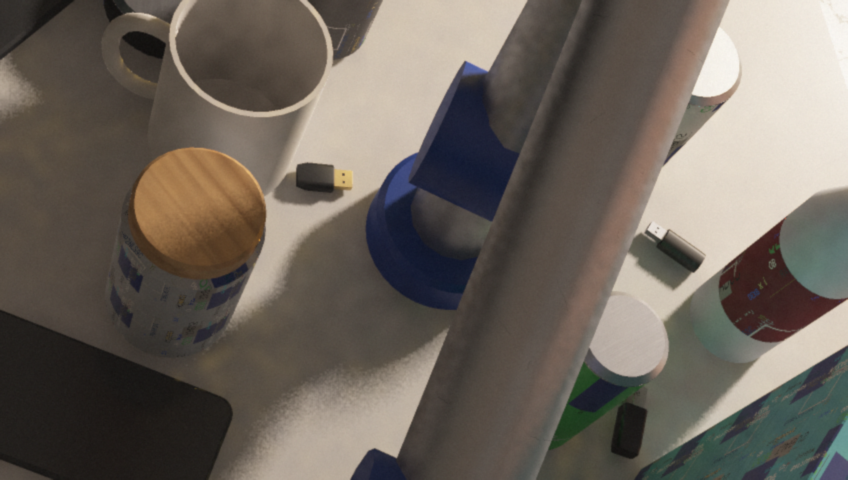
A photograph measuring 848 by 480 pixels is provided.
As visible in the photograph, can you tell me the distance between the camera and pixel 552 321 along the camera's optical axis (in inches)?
21.16

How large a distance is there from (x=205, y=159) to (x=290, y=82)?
0.491 ft

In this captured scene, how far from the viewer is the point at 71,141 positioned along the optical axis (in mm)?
811

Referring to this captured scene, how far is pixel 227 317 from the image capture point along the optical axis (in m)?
0.749

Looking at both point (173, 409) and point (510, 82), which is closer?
point (510, 82)

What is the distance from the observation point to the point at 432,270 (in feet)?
2.641

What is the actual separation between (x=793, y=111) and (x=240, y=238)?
0.480 m

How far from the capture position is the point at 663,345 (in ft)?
2.340

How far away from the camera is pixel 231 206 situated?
680 mm

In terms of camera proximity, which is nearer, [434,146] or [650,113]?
[650,113]

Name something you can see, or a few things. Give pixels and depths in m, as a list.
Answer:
- USB stick (322, 178): 0.838 m
- plug (676, 247): 0.889 m

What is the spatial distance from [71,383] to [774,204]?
19.27 inches

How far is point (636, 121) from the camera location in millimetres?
537

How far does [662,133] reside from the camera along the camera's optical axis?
1.787 ft

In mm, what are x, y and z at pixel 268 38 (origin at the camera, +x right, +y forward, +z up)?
(-92, 805, 119)

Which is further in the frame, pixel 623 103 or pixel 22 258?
pixel 22 258

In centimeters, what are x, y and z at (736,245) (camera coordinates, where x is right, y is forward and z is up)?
(21.1, 91.8, -0.4)

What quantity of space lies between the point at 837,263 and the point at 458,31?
31.0 centimetres
